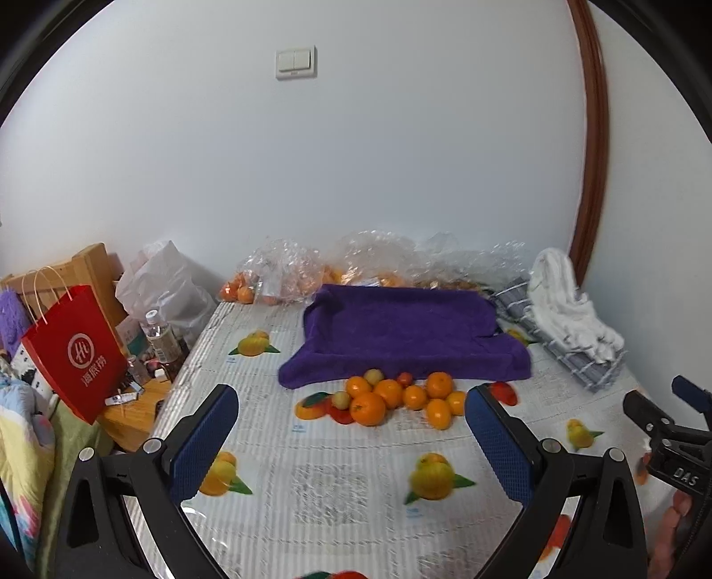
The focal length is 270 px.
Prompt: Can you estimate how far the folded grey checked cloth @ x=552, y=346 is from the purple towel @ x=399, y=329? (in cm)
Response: Around 30.1 centimeters, point to point.

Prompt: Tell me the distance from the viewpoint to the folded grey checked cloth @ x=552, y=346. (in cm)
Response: It's roughly 41.1 centimeters from the lens.

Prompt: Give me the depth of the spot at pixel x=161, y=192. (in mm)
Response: The spot at pixel x=161, y=192 sits about 533 millimeters away.

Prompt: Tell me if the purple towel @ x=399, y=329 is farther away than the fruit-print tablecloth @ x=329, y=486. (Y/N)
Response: Y.

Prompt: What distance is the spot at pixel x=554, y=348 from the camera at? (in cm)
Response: It's 40.7 centimeters away.

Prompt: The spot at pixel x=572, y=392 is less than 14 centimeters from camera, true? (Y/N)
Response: N.

